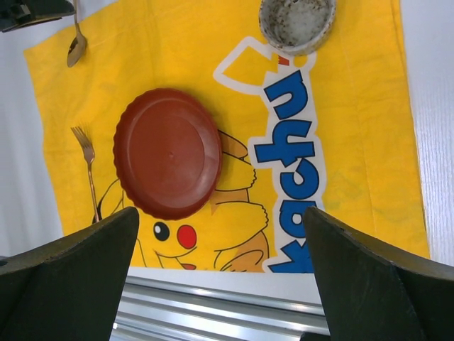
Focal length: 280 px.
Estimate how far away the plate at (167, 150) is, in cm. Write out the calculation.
Real span ≈ 17.3 cm
Edge pixels: (167, 89), (167, 219)
Apparent span = 219 - 89 = 130 px
Depth = focal length × real span / apparent span = 280 × 17.3 / 130 = 37.3 cm
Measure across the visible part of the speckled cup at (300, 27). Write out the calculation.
Real span ≈ 6.7 cm
Edge pixels: (260, 27), (331, 27)
Apparent span = 331 - 260 = 71 px
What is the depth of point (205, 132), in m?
0.35
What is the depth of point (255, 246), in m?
0.35
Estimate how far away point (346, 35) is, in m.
0.28
